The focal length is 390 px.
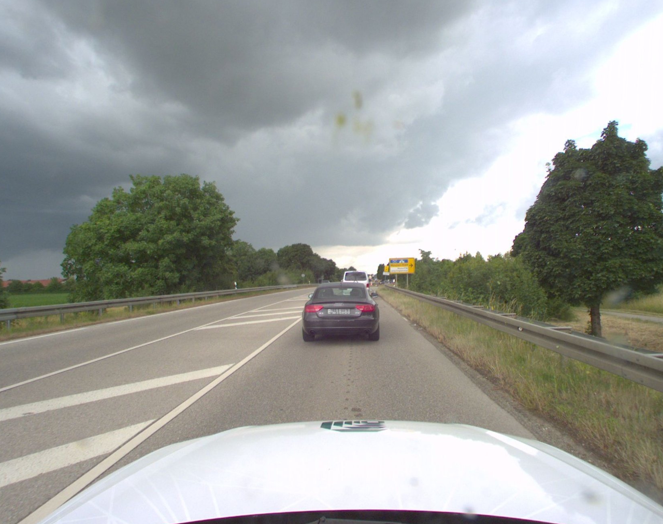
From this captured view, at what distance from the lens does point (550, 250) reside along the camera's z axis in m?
15.7

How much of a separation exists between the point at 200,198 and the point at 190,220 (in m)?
1.91

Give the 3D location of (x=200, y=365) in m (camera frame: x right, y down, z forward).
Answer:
(-2.29, 1.80, 6.89)

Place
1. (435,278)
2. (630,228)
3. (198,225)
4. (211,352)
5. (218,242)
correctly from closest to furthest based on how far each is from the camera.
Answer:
(211,352), (630,228), (435,278), (198,225), (218,242)

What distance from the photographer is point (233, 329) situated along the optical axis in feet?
38.5

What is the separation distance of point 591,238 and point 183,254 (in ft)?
87.5

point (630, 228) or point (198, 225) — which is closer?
point (630, 228)

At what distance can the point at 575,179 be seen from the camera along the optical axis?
15046 millimetres

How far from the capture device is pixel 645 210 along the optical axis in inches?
527

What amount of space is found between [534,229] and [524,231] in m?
0.50

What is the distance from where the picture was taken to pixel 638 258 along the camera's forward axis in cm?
1358

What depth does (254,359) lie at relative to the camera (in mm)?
7321

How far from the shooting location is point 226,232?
29.7 meters

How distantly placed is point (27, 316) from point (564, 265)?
18081mm

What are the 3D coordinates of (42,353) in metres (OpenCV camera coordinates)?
(-5.97, 1.88, 8.32)

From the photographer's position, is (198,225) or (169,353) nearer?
(169,353)

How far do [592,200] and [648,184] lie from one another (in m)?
1.73

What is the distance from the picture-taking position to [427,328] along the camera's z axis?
411 inches

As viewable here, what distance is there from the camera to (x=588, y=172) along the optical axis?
1472 cm

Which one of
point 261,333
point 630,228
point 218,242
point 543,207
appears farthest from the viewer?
point 218,242

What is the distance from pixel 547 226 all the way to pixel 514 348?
10951mm

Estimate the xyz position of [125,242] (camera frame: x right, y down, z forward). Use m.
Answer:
(-15.71, -1.46, 30.71)

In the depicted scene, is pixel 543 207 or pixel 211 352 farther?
pixel 543 207
